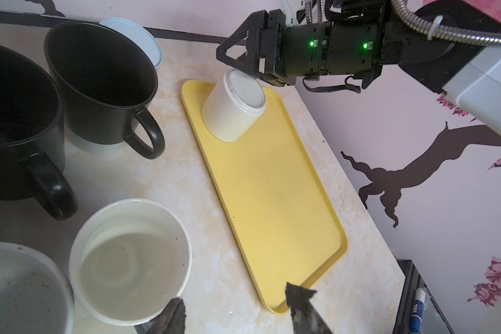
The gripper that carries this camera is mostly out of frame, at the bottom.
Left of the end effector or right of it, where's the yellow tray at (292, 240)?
Confirmed: right.
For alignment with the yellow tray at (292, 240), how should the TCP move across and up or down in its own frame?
It's 104 mm right and 170 mm down.
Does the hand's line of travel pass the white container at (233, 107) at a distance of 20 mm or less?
No.
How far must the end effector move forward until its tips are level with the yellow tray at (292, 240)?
That'd be 247 mm.
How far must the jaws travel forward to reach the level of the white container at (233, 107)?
287 mm or so.
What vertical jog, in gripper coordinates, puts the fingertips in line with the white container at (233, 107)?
It's 37 mm up in the gripper's frame.
